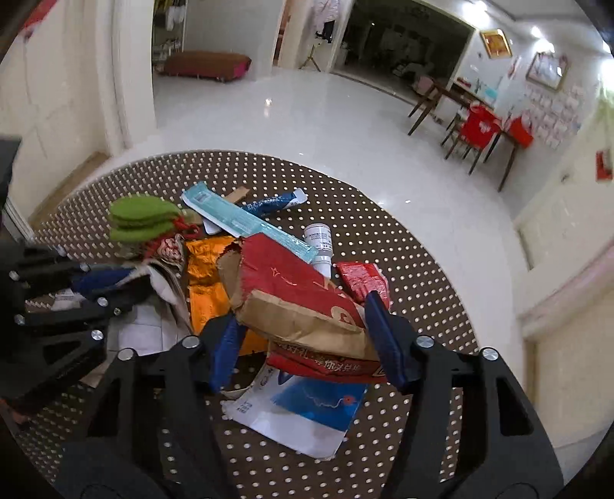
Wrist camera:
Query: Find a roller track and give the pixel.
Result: I can't tell, because I don't see any roller track.
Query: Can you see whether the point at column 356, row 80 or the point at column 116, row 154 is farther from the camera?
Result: the point at column 356, row 80
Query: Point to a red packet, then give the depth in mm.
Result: column 363, row 278, 194 mm
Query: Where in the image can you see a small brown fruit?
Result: I can't spot any small brown fruit.
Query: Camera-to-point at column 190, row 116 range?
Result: 1635 mm
